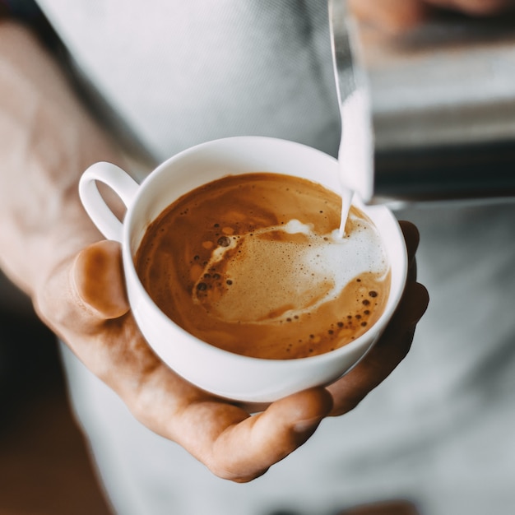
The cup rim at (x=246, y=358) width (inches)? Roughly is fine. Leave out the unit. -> 4
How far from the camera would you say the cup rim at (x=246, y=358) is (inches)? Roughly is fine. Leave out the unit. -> 11
